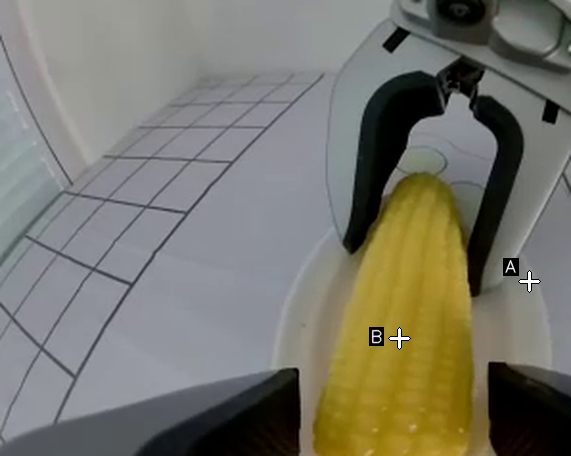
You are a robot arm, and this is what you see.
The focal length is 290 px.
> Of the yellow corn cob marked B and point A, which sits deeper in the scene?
point A
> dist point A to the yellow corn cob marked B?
around 101 mm
